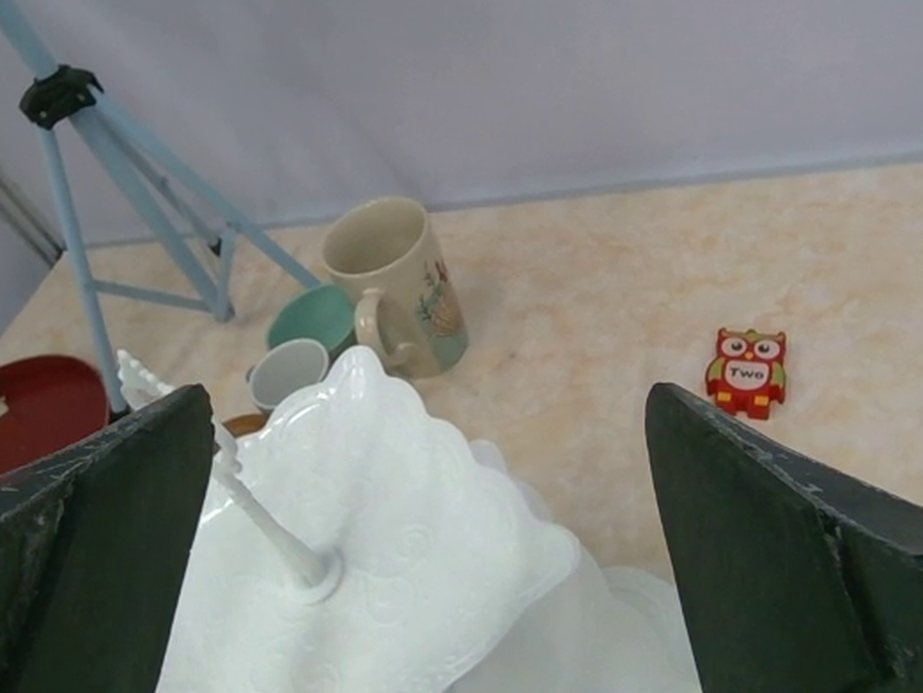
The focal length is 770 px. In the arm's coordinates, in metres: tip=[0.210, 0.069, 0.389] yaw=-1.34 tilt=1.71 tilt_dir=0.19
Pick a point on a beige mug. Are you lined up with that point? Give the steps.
Beige mug: at (383, 282)
Going straight down, the gripper lands at: (563, 668)
Error right in the image ≈ -0.121 m
Error up in the image ≈ 0.341 m
Image right, in the arm's axes = (cos(yaw), sin(yaw)) = (cos(-1.34), sin(-1.34)) = (0.229, -0.973)
Image up, in the arm's axes = (-sin(yaw), cos(yaw)) = (0.973, 0.229)
Move = error right · image right + error up · image up = -0.121 · (0.229, -0.973) + 0.341 · (0.973, 0.229) = (0.304, 0.196) m
New position = tip + move = (0.210, 0.069) + (0.304, 0.196) = (0.514, 0.265) m
Length of the move = √(0.304² + 0.196²) = 0.362 m
Lined up (within 0.02 m)? 0.362 ≥ 0.02, so no
